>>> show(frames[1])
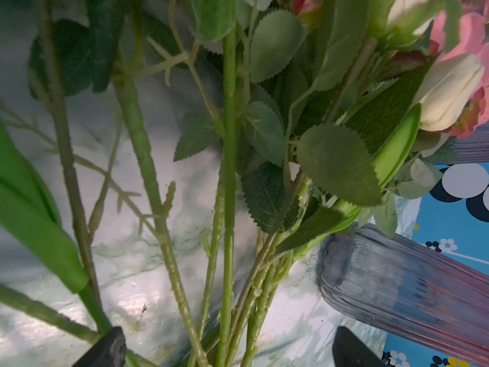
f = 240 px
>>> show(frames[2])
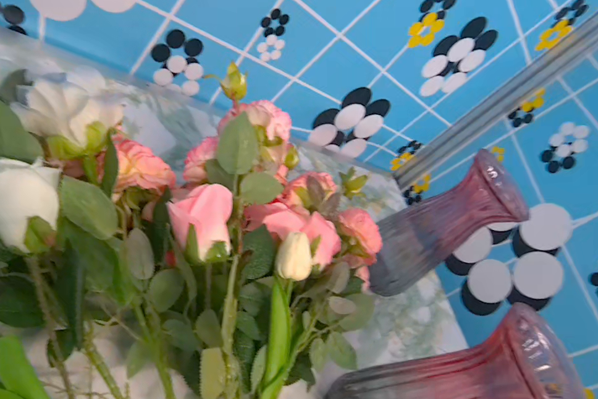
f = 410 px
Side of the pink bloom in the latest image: left.
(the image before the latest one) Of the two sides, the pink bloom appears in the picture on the right.
